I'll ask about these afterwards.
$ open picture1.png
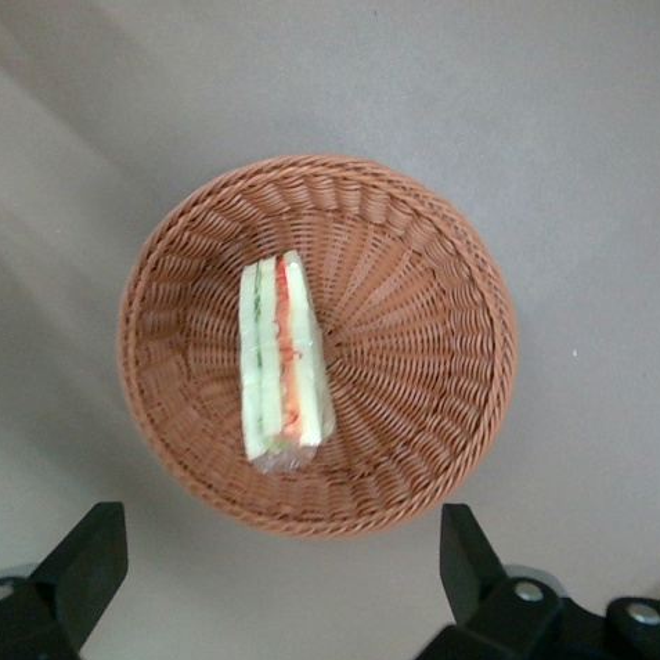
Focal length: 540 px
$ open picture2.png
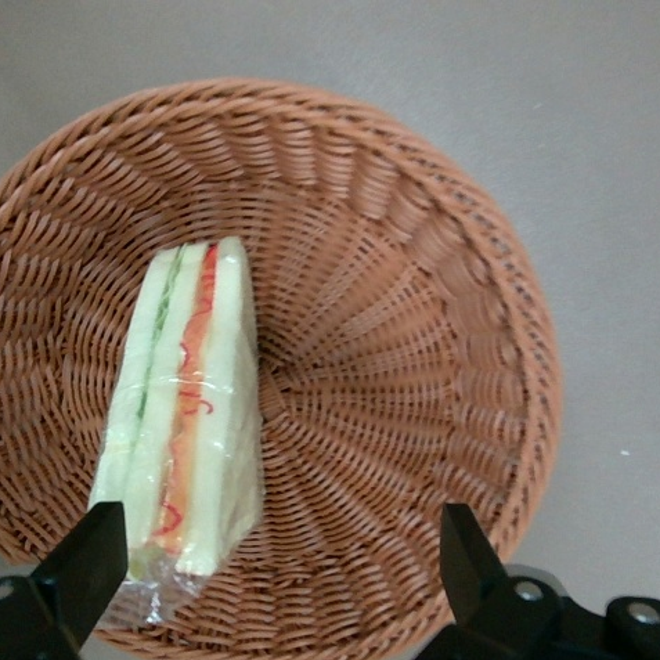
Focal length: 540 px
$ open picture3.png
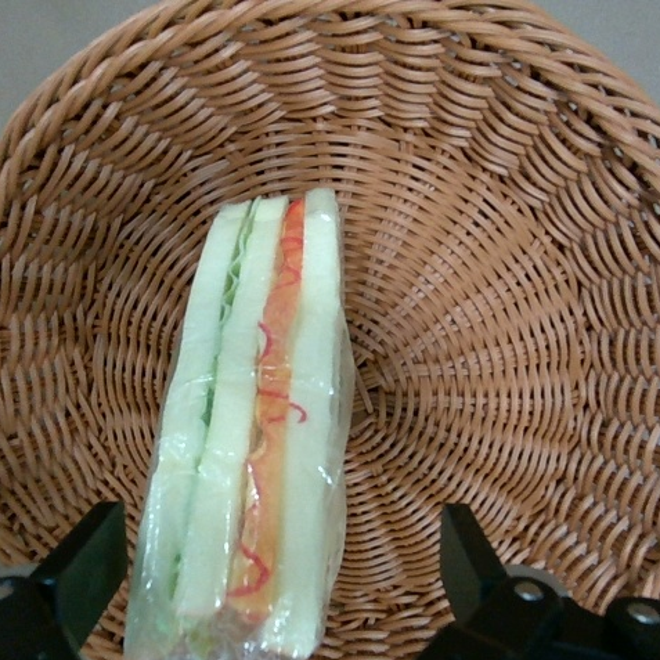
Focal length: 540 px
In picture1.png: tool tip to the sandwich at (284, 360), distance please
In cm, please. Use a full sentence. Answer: The distance from the fingertips to the sandwich at (284, 360) is 19.4 centimetres.
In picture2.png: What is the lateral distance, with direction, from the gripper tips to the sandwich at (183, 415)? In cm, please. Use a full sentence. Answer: Centering the tool tip on the sandwich at (183, 415) calls for a sideways translation of 4.3 centimetres to the left.
